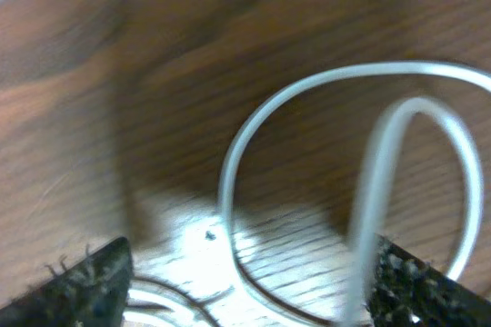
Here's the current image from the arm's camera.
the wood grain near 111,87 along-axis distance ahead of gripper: 1.8 cm
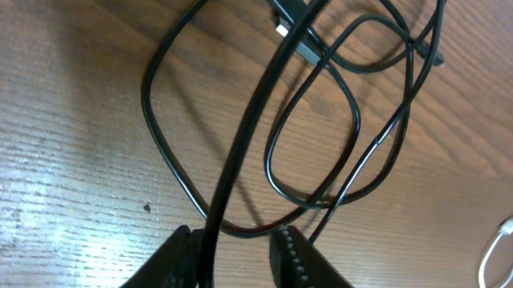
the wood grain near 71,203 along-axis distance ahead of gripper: 4.3 cm
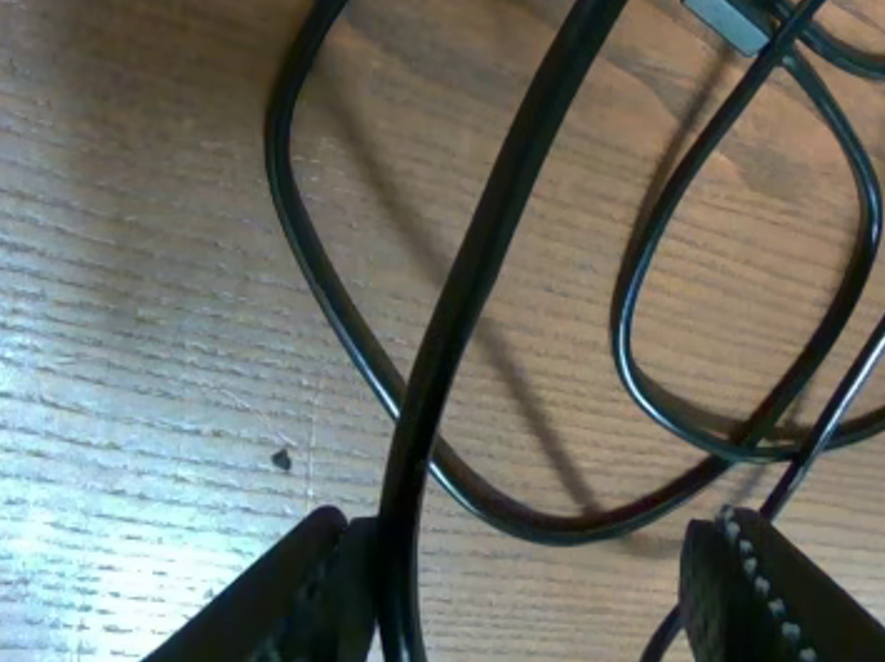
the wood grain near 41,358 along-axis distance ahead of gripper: 4.6 cm
